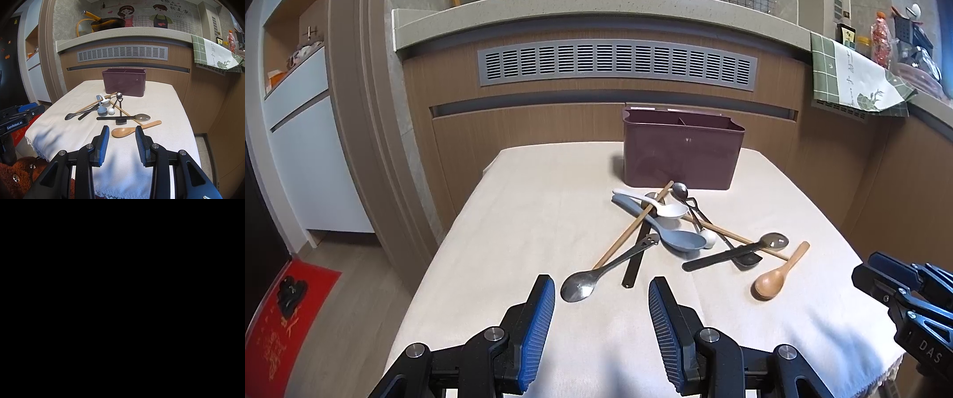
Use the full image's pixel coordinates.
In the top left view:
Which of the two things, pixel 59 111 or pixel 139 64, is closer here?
pixel 59 111

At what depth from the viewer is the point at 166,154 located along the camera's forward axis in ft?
0.20

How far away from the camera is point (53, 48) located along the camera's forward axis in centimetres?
50.2

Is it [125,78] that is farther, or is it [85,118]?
[125,78]

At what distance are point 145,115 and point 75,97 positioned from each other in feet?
1.16

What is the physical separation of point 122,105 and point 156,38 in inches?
16.14

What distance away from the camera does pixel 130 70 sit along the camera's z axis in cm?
41.9

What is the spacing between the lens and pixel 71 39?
0.65 metres

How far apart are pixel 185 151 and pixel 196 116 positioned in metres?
0.73

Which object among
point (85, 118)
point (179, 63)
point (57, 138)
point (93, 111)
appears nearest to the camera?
point (57, 138)

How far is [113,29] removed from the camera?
40.1cm

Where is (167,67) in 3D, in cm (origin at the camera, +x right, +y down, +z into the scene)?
(26.6, -21.3, 47.4)

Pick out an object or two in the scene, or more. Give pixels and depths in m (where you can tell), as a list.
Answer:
- tan wooden spoon (130, 130): 0.239 m
- maroon bin (124, 85): 0.392 m
- green-checked towel (214, 55)

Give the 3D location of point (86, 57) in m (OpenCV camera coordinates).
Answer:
(-0.241, -0.319, 0.555)

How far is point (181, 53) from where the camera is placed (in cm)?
39.8

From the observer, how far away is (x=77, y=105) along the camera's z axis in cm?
36.6

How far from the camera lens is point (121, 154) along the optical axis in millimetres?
188

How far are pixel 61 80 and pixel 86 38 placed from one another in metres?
0.42
